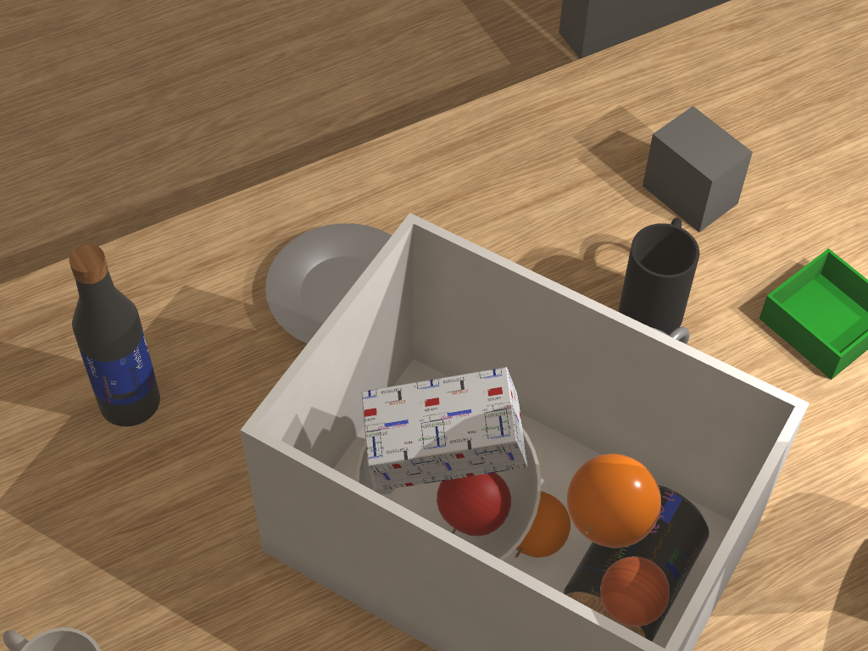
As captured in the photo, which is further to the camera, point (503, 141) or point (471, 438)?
point (503, 141)

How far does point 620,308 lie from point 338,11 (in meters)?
1.445

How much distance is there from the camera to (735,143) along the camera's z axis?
60.72 inches

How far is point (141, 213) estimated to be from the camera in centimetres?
250.4

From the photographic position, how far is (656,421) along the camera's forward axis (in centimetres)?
133.0

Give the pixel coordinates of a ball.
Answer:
(635,591)

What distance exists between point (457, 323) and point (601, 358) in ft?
0.509

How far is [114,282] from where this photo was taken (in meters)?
1.537

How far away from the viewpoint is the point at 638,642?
1.086 m

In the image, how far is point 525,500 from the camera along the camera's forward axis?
1.316 meters

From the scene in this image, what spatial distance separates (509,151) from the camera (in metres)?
1.645

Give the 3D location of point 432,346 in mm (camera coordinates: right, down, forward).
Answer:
(-1, 20, 1445)

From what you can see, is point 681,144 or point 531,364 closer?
point 531,364

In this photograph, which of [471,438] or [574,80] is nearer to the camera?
[471,438]

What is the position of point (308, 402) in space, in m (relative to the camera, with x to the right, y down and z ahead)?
(-0.108, 0.066, 1.269)

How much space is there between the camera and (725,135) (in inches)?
60.98

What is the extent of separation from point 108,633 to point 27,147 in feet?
4.771

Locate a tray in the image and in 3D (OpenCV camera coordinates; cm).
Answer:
(822, 313), at (39.8, -1.3, 152.1)

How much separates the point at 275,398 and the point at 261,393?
0.867ft
